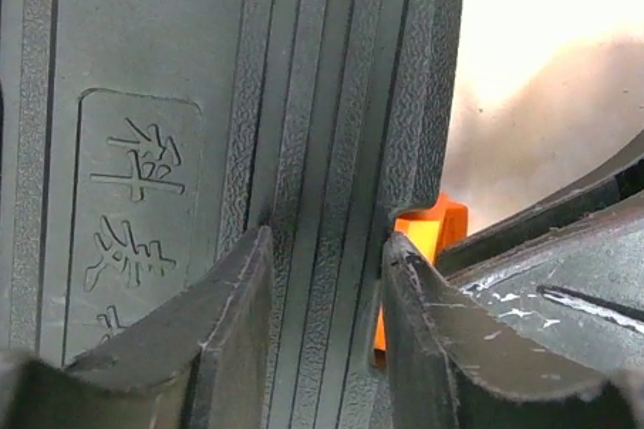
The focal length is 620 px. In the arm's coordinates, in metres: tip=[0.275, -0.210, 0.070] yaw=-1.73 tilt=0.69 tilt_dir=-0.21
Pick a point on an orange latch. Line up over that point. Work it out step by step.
Orange latch: pixel (434, 227)
Spot straight below the gripper: (325, 247)
Gap right in the picture ≈ 0.027 m
Gap up in the picture ≈ 0.004 m
Picture right, in the arm's axes = (cos(yaw), sin(yaw)) = (cos(-1.73), sin(-1.73)) = (-0.159, -0.987)
Picture up, in the arm's axes = (-sin(yaw), cos(yaw)) = (0.987, -0.159)
Move = gap right · picture right + gap up · picture up = 0.027 · (-0.159, -0.987) + 0.004 · (0.987, -0.159) = (0.000, -0.027) m
Goal = tip + move = (0.275, -0.210) + (0.000, -0.027) = (0.275, -0.237) m
Length of the move = √(0.000² + (-0.027)²) = 0.027 m
Lined up before moving (within 0.02 m)? 0.027 ≥ 0.02, so no
